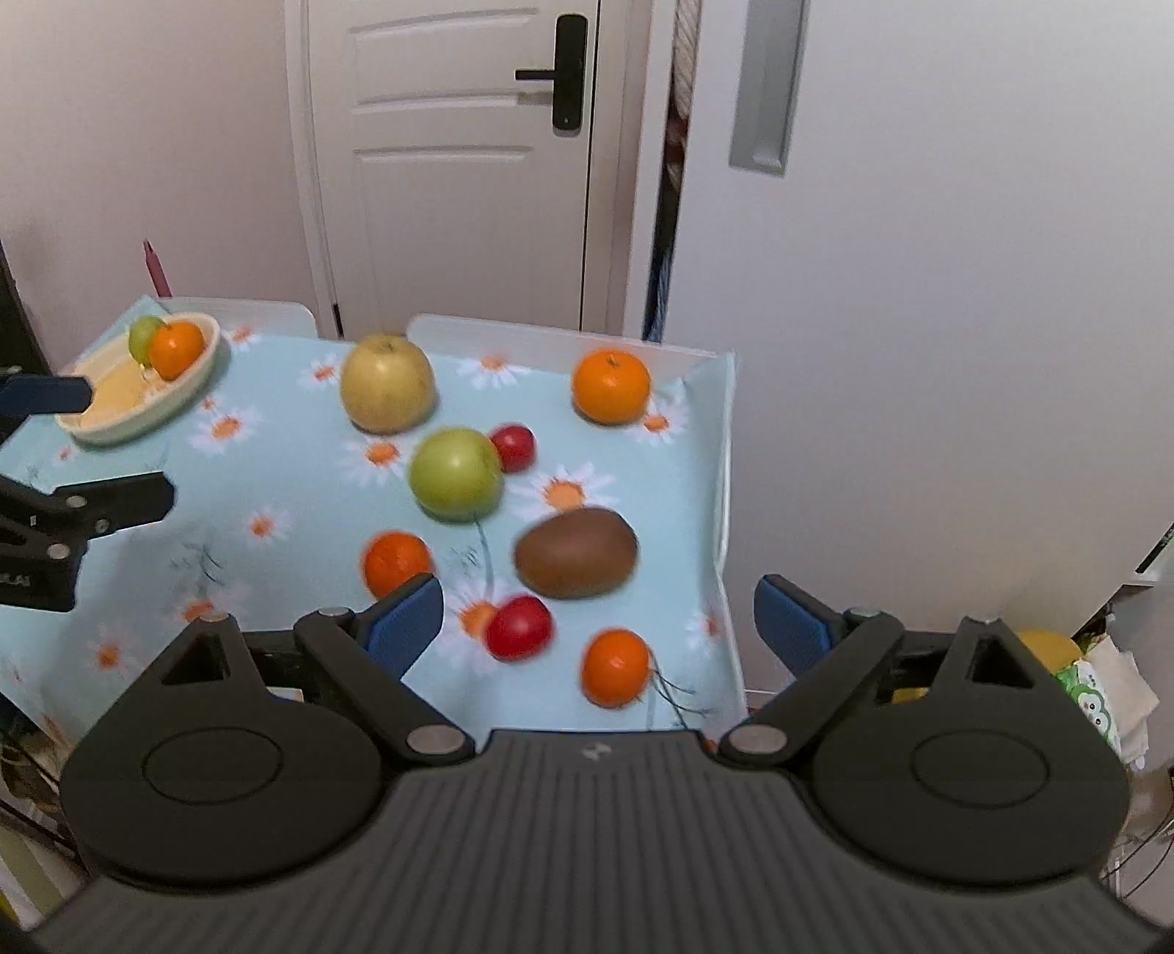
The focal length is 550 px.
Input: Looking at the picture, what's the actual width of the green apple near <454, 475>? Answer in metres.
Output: It measures about 0.056 metres.
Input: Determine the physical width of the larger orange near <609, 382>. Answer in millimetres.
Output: I'd put it at 58 millimetres.
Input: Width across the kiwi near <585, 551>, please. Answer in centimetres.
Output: That'd be about 6.5 centimetres.
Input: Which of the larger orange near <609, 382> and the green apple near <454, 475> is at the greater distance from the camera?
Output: The larger orange sits farther back.
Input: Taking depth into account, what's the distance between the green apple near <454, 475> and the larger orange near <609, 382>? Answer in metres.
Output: It's about 0.140 metres.
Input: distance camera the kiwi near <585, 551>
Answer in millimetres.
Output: Around 278 millimetres.
